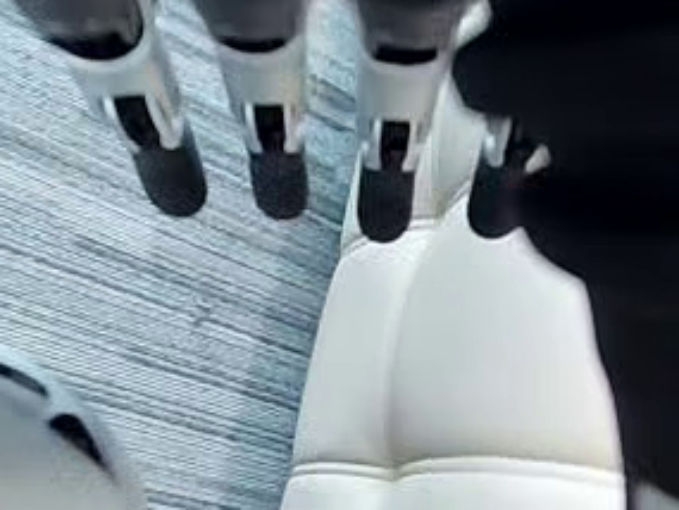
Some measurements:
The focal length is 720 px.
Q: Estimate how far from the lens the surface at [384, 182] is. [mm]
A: 180 millimetres
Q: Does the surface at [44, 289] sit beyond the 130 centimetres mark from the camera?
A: no
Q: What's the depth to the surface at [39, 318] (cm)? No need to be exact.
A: 57 centimetres
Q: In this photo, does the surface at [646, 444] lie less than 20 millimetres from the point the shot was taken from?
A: no
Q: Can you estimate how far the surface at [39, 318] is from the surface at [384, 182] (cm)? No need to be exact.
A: 47 centimetres
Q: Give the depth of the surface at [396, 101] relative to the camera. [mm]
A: 157 millimetres
